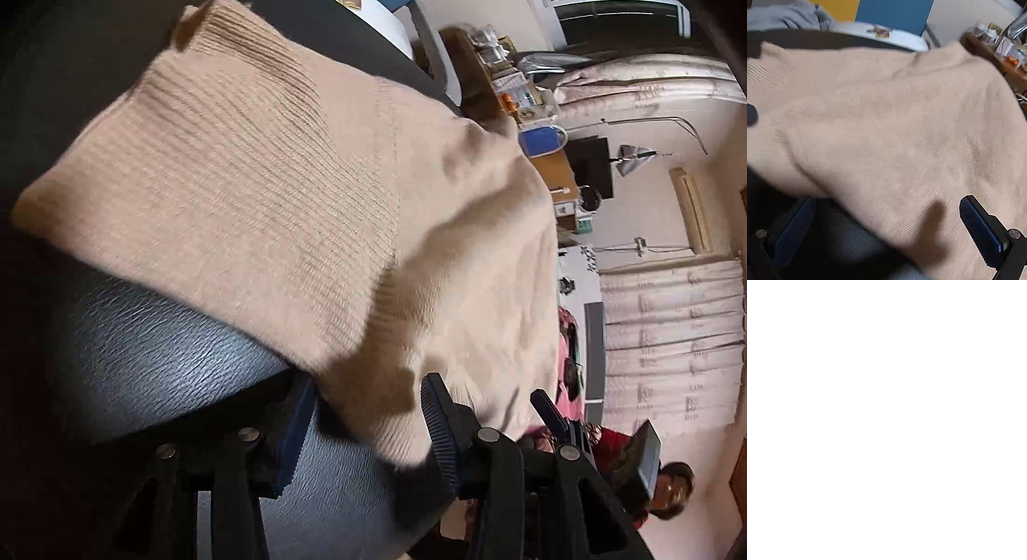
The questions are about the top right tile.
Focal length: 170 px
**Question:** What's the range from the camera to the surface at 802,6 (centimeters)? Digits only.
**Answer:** 59.0

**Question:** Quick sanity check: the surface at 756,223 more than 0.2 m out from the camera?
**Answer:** Nope

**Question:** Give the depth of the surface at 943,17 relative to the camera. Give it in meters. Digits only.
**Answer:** 0.955

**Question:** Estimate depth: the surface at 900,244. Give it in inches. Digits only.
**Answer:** 4.7

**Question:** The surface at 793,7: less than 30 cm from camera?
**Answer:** Nope

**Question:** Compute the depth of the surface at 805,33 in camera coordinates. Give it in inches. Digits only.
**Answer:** 13.7

